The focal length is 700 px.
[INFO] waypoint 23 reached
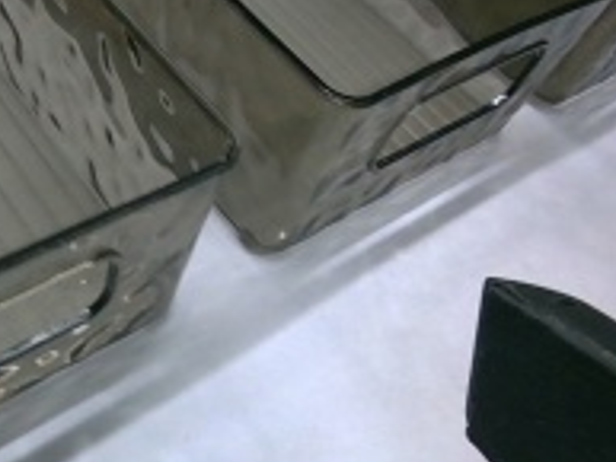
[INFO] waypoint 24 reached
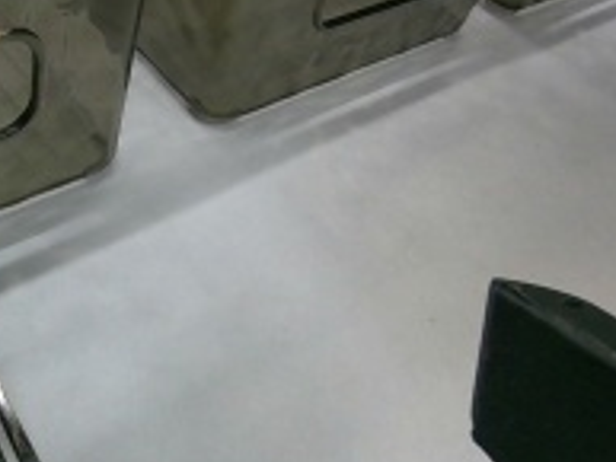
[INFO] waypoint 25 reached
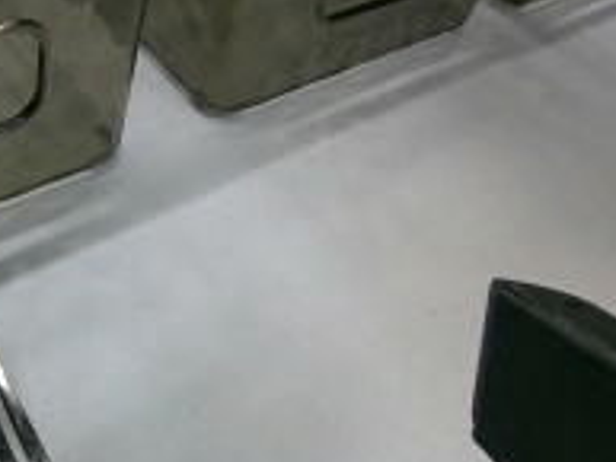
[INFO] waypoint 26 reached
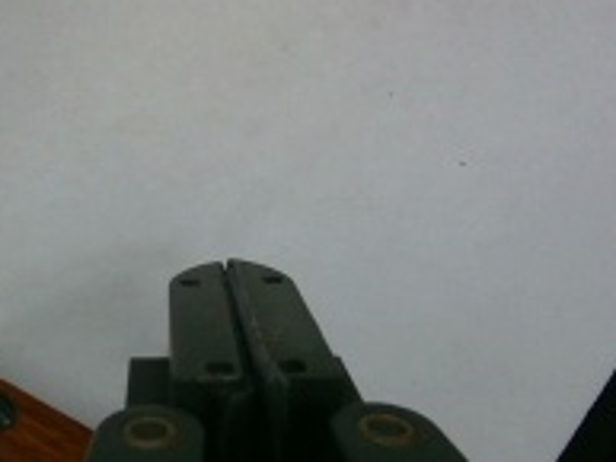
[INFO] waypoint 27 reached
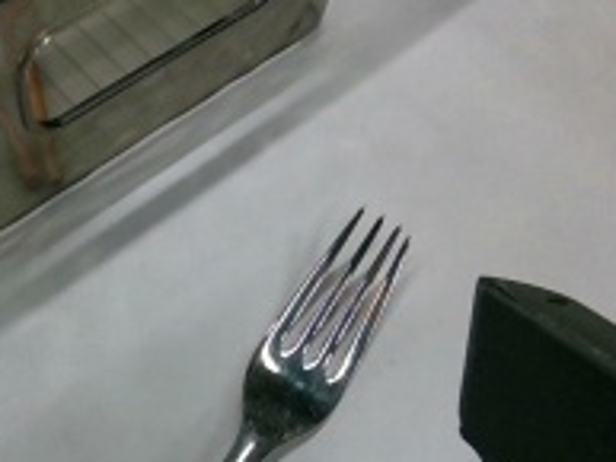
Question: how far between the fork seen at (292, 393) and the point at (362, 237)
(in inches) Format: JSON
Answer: {"estimate_in": 2.1}

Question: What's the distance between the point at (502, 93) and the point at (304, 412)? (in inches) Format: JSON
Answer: {"estimate_in": 5.1}

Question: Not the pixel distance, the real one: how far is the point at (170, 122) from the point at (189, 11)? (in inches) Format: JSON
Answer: {"estimate_in": 1.8}

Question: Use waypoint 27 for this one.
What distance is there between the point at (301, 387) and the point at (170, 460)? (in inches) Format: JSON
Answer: {"estimate_in": 1.5}

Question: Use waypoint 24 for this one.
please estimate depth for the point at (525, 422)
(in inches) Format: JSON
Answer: {"estimate_in": 3.7}

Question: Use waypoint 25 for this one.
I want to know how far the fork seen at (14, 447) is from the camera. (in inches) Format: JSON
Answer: {"estimate_in": 5.7}

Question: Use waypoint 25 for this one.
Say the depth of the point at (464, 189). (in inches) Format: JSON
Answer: {"estimate_in": 10.3}

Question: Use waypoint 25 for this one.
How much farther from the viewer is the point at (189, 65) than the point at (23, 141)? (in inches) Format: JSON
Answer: {"estimate_in": 2.4}

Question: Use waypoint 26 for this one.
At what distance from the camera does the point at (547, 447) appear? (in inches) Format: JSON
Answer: {"estimate_in": 5.3}

